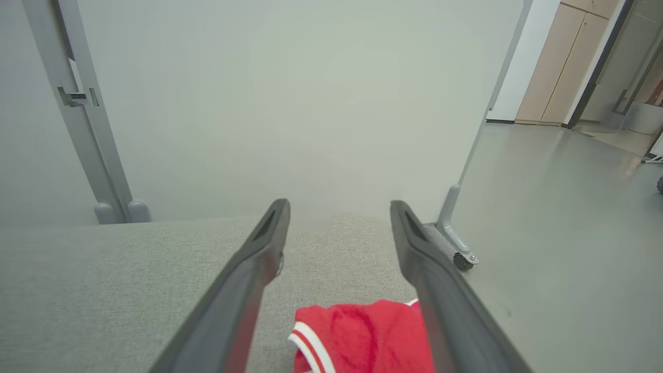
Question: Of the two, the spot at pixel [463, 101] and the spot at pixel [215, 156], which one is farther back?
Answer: The spot at pixel [463, 101] is farther.

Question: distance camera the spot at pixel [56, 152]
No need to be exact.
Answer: I'd say 52 centimeters.

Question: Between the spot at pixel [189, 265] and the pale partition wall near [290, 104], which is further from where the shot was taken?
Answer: The pale partition wall near [290, 104].

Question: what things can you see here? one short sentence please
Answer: there's a gripper, some red fabric with white stripes, a grey textured surface, pale panels, a shiny floor and some cabinets.

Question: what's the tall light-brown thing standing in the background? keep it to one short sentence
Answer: it looks like a wooden cabinet with doors.

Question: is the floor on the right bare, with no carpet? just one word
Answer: yes

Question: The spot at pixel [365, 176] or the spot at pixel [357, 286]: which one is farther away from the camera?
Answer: The spot at pixel [365, 176] sits farther back.

